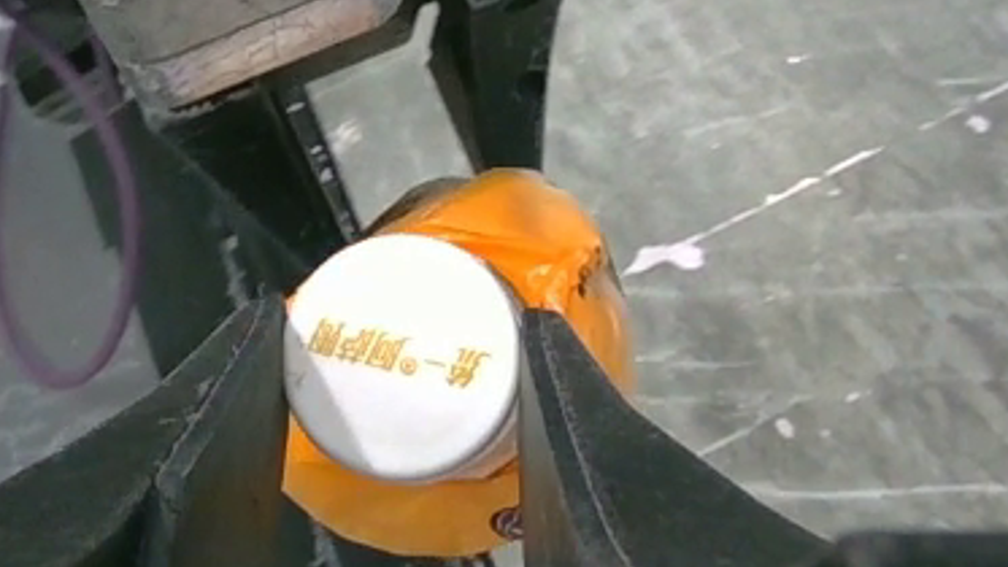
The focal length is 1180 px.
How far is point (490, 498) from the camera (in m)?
0.172
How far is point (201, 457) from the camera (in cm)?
9.7
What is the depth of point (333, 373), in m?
0.147
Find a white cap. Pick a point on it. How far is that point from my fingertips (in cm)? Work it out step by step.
Where the fingertips would meet: pixel (402, 331), depth ≈ 14.9 cm
White cap: pixel (406, 325), depth ≈ 14.7 cm
Ahead = object depth - fingertip depth = 14.7 - 14.9 = -0.2 cm
Right of the fingertips ≈ 0.1 cm
Down from the fingertips ≈ -0.1 cm
Distance = √(ahead² + right² + down²) = √((-0.2)² + 0.1² + (-0.1)²) = 0.2 cm
